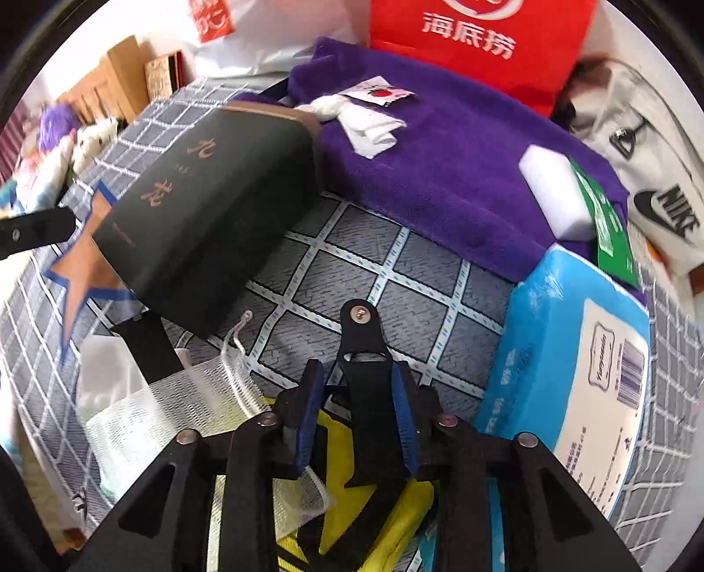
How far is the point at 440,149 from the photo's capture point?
0.617 ft

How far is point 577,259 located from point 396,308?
0.322 ft

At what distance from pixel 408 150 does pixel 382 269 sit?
0.349 feet

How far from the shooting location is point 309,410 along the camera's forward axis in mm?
87

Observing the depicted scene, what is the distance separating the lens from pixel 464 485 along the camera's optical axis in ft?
0.17

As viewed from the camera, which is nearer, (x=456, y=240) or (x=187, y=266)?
(x=187, y=266)

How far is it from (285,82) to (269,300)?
0.20 m

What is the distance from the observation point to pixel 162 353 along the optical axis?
0.329 ft

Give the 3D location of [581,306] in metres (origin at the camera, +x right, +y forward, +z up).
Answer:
(0.094, 0.086, -0.003)

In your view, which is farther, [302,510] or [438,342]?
[438,342]

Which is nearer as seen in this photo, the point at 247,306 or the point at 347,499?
the point at 347,499

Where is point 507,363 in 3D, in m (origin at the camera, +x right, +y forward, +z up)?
(0.072, 0.115, -0.031)

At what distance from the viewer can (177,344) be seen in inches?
5.15

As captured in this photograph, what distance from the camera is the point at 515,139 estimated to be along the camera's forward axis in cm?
20.4

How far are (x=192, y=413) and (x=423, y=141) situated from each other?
0.24 metres

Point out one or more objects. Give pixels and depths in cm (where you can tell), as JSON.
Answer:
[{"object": "white sponge block", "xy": [559, 189], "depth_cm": 15.2}, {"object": "blue tissue pack", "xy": [572, 374], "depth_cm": 7.6}, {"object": "white rolled cloth", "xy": [365, 119], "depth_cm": 17.7}, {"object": "white mesh pouch", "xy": [176, 414]}, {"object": "purple towel", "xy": [440, 154], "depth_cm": 18.6}]

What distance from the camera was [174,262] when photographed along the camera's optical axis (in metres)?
0.09

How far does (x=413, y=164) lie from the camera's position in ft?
0.58
